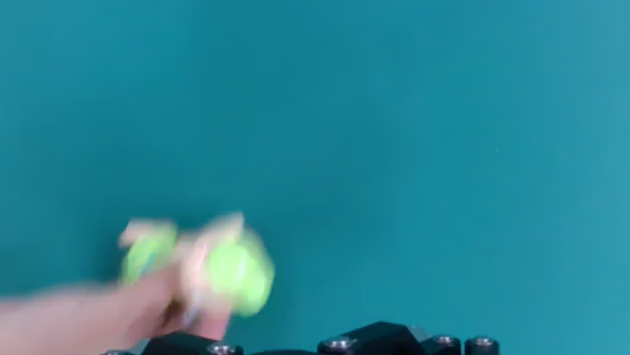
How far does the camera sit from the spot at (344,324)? 0.456 metres
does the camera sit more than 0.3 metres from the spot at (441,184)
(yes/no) Yes
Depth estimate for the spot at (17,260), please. 0.441 metres
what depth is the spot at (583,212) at 0.462 metres
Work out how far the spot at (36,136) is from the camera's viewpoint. 0.438 metres
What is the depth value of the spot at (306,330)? 0.455 metres
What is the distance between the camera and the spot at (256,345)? 0.454 metres
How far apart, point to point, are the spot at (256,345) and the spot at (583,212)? 0.236 metres
